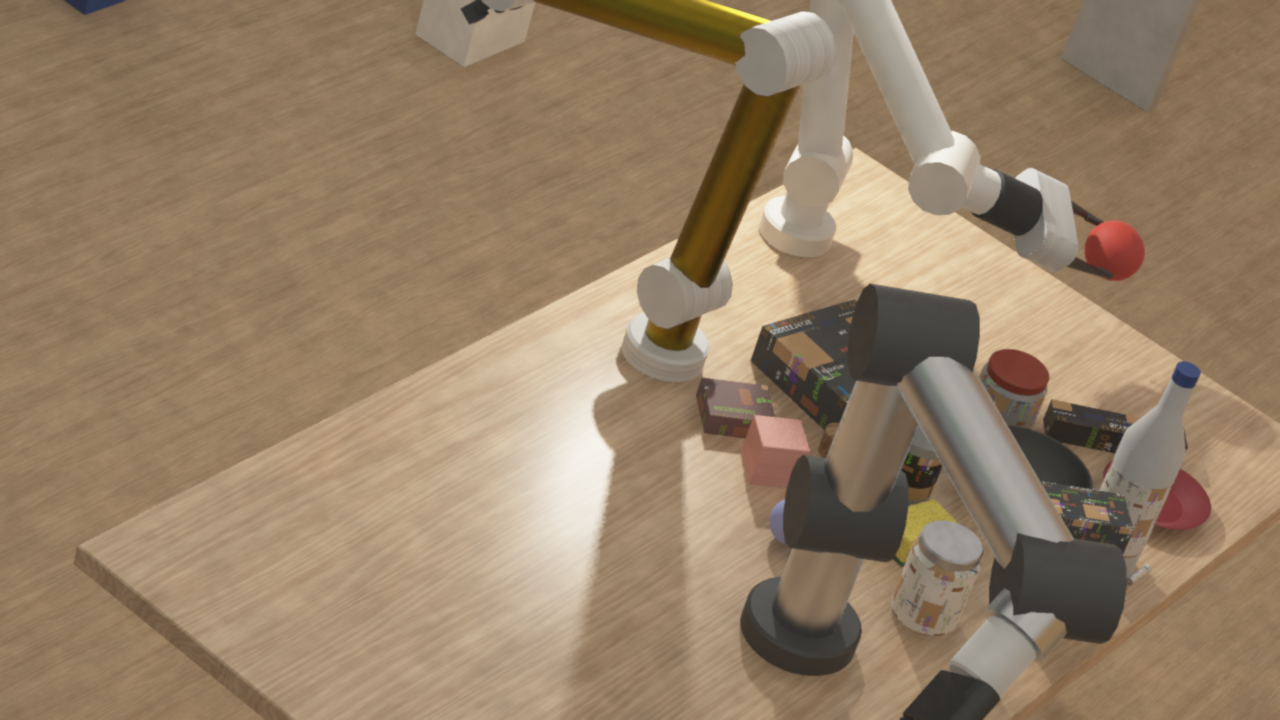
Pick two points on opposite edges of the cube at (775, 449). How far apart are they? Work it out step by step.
True size: about 8.0 cm
Opposite edges: (772, 485), (779, 418)
Size in the image = sqrt((779 - 772)^2 + (485 - 418)^2) = 67 px
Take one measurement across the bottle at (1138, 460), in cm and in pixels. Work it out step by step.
True size: about 7.3 cm
Opposite edges: (1117, 451), (1175, 477)
Size in the image = sqrt((1175 - 1117)^2 + (477 - 451)^2) = 64 px
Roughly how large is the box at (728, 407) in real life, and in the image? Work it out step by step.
True size: about 9.5 cm
Opposite edges: (698, 404), (774, 414)
Size in the image = sqrt((774 - 698)^2 + (414 - 404)^2) = 77 px
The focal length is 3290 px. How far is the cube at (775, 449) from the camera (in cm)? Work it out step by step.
Distance from the camera = focal length * true size / size in the image = 3290 * 8.0 / 67 = 392.8 cm
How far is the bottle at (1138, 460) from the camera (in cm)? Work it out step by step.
Distance from the camera = focal length * true size / size in the image = 3290 * 7.3 / 64 = 375.3 cm
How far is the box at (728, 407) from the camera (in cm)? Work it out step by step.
Distance from the camera = focal length * true size / size in the image = 3290 * 9.5 / 77 = 405.9 cm
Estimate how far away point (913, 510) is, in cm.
390.8
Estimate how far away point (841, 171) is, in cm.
429.1
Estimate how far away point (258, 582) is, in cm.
357.1
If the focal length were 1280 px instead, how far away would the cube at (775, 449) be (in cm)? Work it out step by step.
Distance from the camera = focal length * true size / size in the image = 1280 * 8.0 / 67 = 152.8 cm
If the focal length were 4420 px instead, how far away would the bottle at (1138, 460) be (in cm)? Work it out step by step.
Distance from the camera = focal length * true size / size in the image = 4420 * 7.3 / 64 = 504.2 cm
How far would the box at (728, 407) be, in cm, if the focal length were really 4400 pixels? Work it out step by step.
Distance from the camera = focal length * true size / size in the image = 4400 * 9.5 / 77 = 542.9 cm
